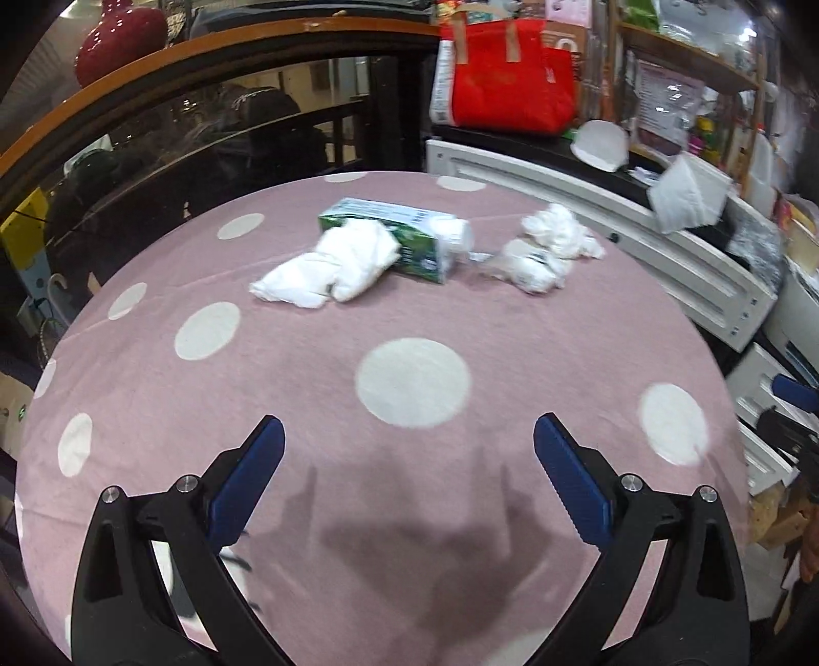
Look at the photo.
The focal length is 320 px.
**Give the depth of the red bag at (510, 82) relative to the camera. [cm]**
43.5

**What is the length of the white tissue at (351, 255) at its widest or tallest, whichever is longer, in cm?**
9.8

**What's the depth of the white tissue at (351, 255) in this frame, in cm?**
22.9

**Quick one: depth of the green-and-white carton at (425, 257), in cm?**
24.2

